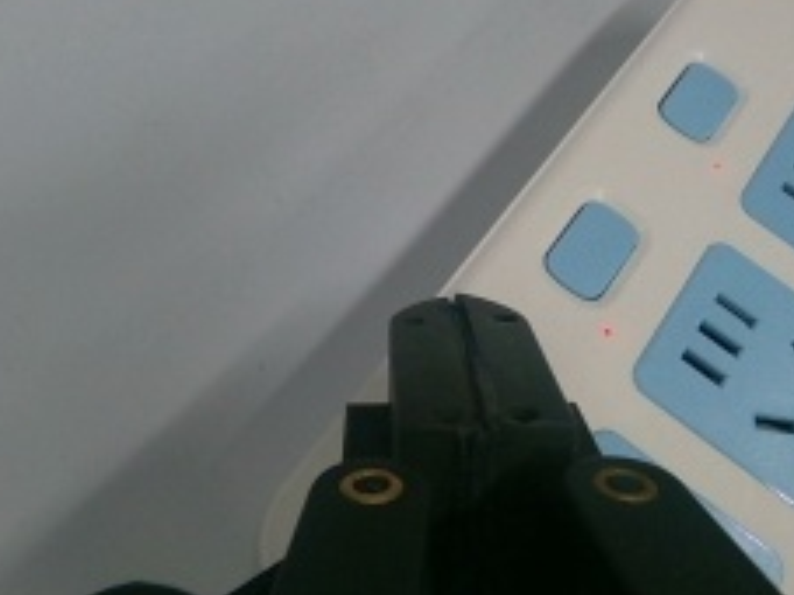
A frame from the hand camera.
**Planning a pinch grasp on the small blue switch at column 697, row 103: how wide is it in cm?**
1.1

**What's the camera depth reading for the small blue switch at column 697, row 103 in cm?**
14.3

